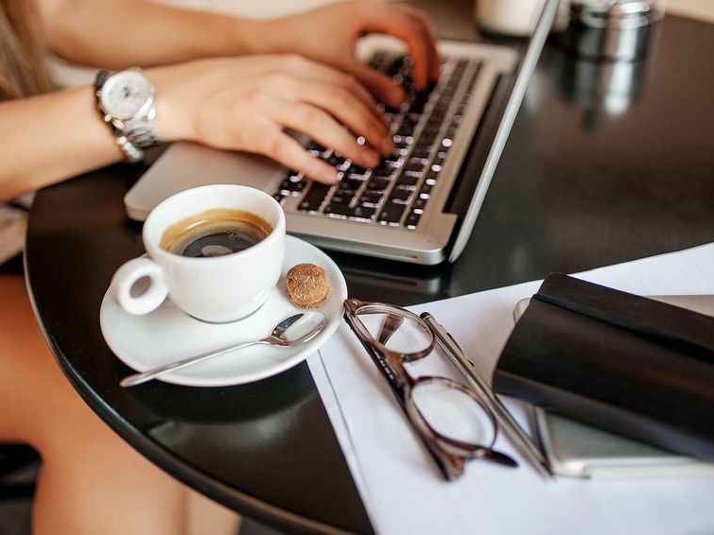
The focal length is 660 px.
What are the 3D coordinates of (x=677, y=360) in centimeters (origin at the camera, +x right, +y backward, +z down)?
(21, -42, 6)

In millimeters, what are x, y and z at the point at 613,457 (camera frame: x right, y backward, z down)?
(158, -401, 117)

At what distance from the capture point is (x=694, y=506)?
1.29 feet

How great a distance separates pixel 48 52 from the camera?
3.23 feet

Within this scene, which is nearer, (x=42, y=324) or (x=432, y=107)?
(x=42, y=324)

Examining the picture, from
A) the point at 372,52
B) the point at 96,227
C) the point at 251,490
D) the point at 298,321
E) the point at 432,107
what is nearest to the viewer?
the point at 251,490

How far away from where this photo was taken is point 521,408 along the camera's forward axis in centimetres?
45

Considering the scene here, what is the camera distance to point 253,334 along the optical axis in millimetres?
511

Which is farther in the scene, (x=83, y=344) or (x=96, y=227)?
(x=96, y=227)

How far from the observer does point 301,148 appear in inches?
27.1

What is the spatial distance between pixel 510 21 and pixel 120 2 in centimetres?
60

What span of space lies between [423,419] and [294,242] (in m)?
0.22

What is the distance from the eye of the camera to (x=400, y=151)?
74 cm

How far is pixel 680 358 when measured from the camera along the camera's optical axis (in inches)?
16.6

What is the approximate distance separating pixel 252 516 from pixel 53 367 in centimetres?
37

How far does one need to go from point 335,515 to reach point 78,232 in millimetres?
420

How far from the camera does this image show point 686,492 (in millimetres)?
399

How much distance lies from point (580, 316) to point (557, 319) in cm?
2

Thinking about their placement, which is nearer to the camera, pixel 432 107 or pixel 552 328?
pixel 552 328

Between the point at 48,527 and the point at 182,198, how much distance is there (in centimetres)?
37

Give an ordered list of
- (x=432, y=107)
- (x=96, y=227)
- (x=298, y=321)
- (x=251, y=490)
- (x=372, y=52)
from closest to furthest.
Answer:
(x=251, y=490), (x=298, y=321), (x=96, y=227), (x=432, y=107), (x=372, y=52)

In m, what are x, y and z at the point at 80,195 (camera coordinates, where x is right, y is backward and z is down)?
(-0.30, -0.72, -0.08)

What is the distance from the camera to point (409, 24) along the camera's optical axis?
856 millimetres
